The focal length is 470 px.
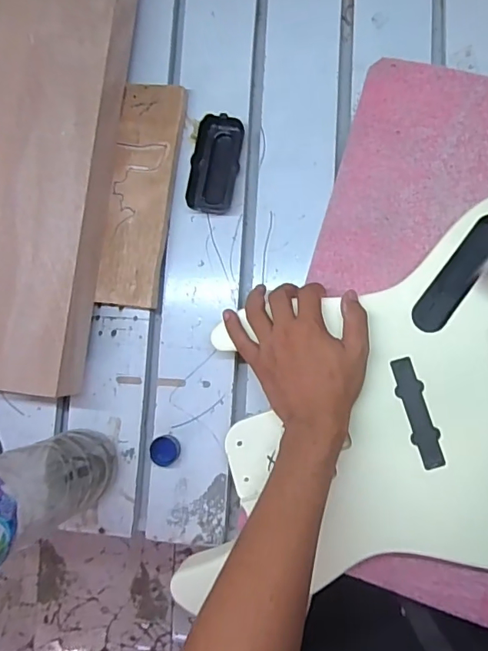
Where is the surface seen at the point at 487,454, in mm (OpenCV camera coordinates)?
(225, 118, 433)

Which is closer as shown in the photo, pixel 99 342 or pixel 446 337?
pixel 446 337

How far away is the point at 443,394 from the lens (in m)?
0.443

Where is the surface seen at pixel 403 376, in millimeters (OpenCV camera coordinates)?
(154, 48, 452)

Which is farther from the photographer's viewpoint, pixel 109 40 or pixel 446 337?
pixel 109 40

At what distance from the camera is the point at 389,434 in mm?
451

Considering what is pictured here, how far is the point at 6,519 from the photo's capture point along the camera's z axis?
37.6cm

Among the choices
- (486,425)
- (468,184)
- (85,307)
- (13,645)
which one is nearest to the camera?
(486,425)

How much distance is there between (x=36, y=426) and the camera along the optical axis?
1.885 feet

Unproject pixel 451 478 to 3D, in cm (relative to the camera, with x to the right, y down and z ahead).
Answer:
(19.2, 14.0, 43.9)

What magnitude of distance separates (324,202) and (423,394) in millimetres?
231

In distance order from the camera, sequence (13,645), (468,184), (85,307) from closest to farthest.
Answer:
(468,184)
(85,307)
(13,645)

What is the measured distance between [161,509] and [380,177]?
436mm

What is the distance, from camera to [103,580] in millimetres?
1400

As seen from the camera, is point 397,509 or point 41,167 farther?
point 41,167

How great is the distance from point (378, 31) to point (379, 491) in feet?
1.647

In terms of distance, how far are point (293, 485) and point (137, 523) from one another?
0.835ft

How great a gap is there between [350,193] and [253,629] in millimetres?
400

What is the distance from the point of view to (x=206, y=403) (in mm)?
542

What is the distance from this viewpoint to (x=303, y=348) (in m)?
0.432

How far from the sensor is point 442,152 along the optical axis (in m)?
0.485

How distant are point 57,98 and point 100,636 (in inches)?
55.86

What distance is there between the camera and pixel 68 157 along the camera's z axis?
0.509 metres
